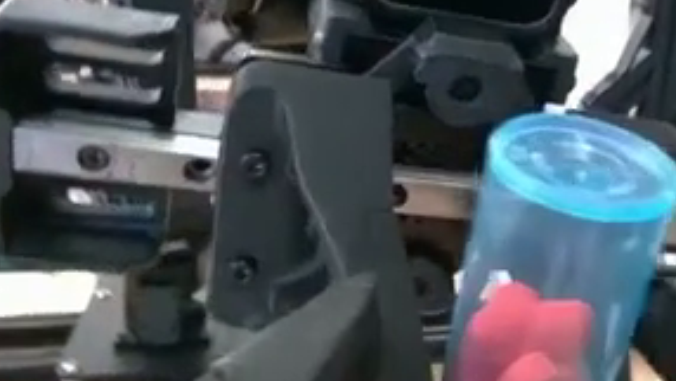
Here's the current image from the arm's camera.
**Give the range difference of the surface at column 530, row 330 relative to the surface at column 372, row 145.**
approximately -0.053 m

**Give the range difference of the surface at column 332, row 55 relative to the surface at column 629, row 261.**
approximately 0.080 m

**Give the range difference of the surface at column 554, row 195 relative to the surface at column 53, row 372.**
approximately -0.477 m

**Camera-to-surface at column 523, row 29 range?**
approximately 0.165 m

